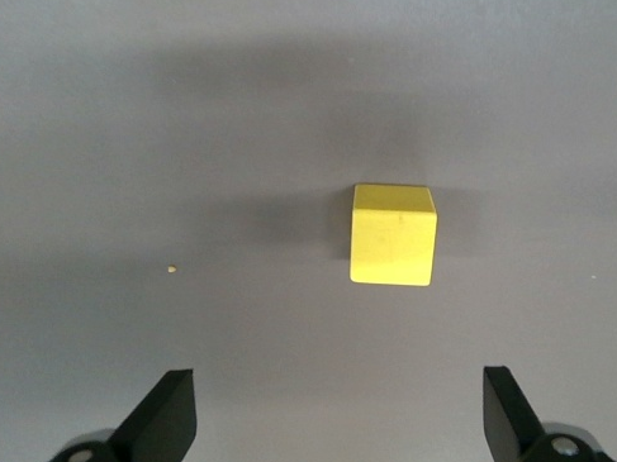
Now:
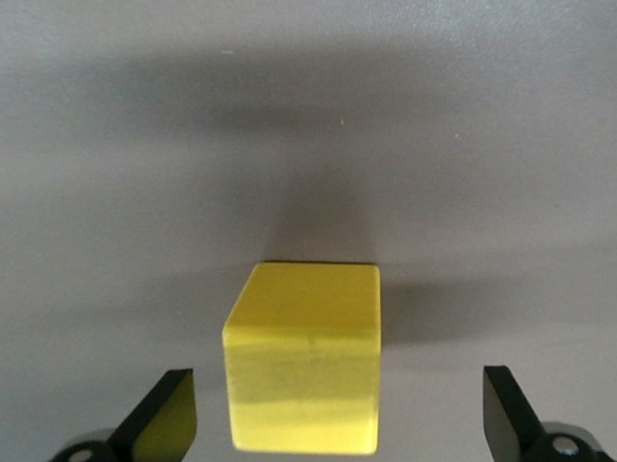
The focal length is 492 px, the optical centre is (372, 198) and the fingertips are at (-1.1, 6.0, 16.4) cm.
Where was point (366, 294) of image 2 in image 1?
[425, 199]
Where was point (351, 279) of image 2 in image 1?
[414, 192]
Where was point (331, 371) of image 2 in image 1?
[409, 235]
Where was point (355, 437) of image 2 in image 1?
[419, 275]
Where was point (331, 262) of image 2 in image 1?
[400, 185]
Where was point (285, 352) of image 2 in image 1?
[385, 223]
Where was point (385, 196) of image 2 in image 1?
[436, 145]
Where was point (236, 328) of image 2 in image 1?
[360, 210]
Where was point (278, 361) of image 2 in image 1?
[381, 229]
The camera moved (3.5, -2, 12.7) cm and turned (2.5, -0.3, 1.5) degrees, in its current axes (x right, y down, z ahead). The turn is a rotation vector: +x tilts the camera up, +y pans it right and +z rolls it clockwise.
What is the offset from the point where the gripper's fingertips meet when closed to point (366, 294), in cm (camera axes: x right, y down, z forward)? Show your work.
Same point in image 1: (425, 199)
Lens distortion: small
Without the rotation = (425, 199) rotated by (-2.5, 0.3, -1.5) degrees = (428, 219)
Parallax in y = 219 - 294 = -75 px
Pixels from centre = 219 - 198 = 21 px
Depth = (focal length * move down - pixels from centre * move ahead) / parallax = (492 * (-2) - 21 * 12.7) / (-75) = (-984 - 266.7) / (-75) = -1250.7 / (-75) = 16.7 cm
Right of the camera = (x - centre x) * depth / focal length = (366 - 372) * 16.7 / 492 = -0.2 cm
Down from the camera = (y - centre y) * depth / focal length = (294 - 198) * 16.7 / 492 = 3.3 cm
From the fingertips = (right, down, depth) - fingertips = (-0.2, 3.3, 16.7) - (-1.1, 6.0, 16.4) = (0.9, -2.7, 0.3) cm
Is that point where the fingertips would close? no
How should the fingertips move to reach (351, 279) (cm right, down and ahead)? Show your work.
Same point in image 1: (414, 192)
Lens distortion: small
Without the rotation = (414, 192) rotated by (-2.5, 0.3, -1.5) degrees = (417, 212)
Parallax in y = 212 - 279 = -67 px
Pixels from centre = 212 - 198 = 14 px
Depth = (focal length * move down - pixels from centre * move ahead) / parallax = (492 * (-2) - 14 * 12.7) / (-67) = (-984 - 177.8) / (-67) = -1161.8 / (-67) = 17.3 cm
Right of the camera = (x - centre x) * depth / focal length = (351 - 372) * 17.3 / 492 = -0.7 cm
Down from the camera = (y - centre y) * depth / focal length = (279 - 198) * 17.3 / 492 = 2.8 cm
From the fingertips = (right, down, depth) - fingertips = (-0.7, 2.8, 17.3) - (-1.1, 6.0, 16.4) = (0.4, -3.2, 0.9) cm
Is that point where the fingertips would close? no
